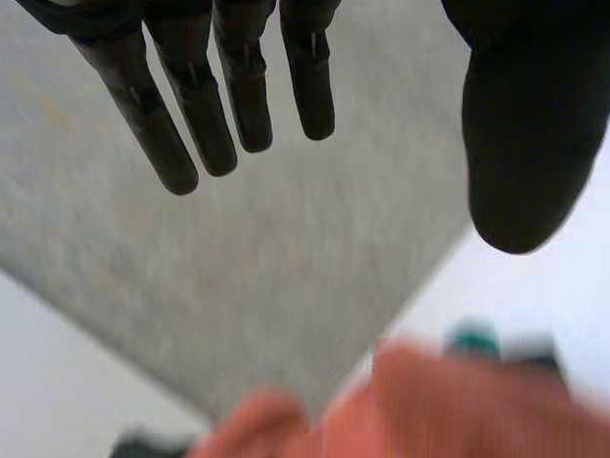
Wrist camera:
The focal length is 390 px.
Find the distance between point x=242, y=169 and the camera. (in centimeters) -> Around 57.2 centimeters.
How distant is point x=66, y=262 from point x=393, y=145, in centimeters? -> Around 51.2 centimeters.
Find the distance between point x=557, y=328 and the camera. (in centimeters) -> Around 31.6 centimeters.
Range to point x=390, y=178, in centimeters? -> Around 60.0 centimeters.
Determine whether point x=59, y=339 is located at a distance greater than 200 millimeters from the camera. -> Yep.
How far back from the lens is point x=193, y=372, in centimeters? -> Around 59.1 centimeters.
